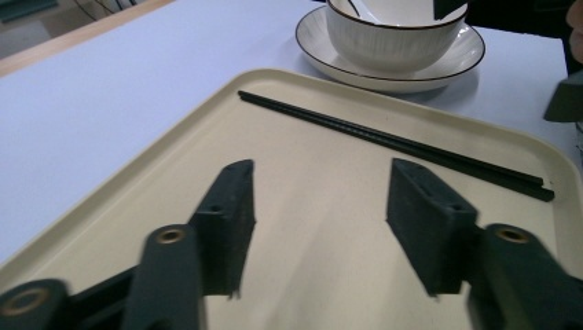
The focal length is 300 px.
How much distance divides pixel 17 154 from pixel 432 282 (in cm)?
28.2

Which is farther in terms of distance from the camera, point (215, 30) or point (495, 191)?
point (215, 30)

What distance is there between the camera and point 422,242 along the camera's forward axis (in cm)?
7.8

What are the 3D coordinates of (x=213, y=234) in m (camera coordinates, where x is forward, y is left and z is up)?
(0.073, 0.019, -0.017)

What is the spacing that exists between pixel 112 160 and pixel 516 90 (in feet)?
1.141

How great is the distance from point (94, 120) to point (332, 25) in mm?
211

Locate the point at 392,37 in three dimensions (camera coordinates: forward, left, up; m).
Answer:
(0.212, -0.073, 0.091)

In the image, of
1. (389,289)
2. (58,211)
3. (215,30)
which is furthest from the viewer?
(215,30)

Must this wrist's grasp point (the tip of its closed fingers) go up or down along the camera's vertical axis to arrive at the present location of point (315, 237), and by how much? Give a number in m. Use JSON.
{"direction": "down", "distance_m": 0.035}

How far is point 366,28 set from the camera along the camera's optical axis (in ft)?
0.700

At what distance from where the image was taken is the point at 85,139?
0.231 meters

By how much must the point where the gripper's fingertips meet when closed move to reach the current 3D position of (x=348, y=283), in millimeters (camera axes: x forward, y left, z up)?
(39, -19, -54)

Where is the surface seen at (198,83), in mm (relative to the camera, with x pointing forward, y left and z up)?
(286, 88, 78)

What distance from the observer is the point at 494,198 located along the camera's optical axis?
0.614 ft

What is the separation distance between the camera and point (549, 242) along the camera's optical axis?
0.166 metres

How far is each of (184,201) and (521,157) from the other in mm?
234

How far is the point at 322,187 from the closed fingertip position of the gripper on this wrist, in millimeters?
83

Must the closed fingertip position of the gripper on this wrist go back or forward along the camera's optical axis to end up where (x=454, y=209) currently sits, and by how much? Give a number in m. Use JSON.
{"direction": "back", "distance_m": 0.045}

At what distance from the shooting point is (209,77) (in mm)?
292

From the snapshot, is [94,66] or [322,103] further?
[94,66]

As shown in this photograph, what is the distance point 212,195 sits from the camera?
0.080 meters

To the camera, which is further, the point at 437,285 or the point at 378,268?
the point at 378,268

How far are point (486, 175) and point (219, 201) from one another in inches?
7.44

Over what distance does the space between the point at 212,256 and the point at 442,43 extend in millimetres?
229

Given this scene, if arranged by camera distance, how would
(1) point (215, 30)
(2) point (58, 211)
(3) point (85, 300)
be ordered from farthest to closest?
1. (1) point (215, 30)
2. (2) point (58, 211)
3. (3) point (85, 300)

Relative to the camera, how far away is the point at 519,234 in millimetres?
65

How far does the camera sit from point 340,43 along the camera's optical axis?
23.9cm
